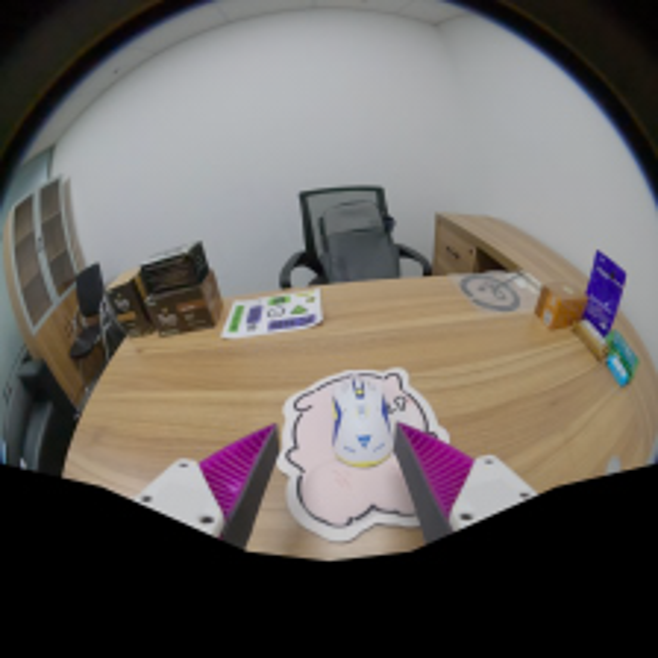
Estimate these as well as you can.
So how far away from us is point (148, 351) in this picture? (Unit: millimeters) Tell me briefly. The camera sees point (148, 351) at a depth of 468 millimeters.
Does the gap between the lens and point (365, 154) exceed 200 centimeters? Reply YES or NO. NO
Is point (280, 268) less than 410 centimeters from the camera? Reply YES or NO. YES
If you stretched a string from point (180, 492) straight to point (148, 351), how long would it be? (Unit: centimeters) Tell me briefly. The straight-line distance between point (180, 492) and point (148, 351) is 53.2 centimeters.
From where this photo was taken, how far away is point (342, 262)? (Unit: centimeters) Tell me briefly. From the viewpoint of this photo, point (342, 262) is 111.7 centimeters away.
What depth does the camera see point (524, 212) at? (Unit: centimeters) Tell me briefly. Point (524, 212) sits 101.9 centimeters from the camera.
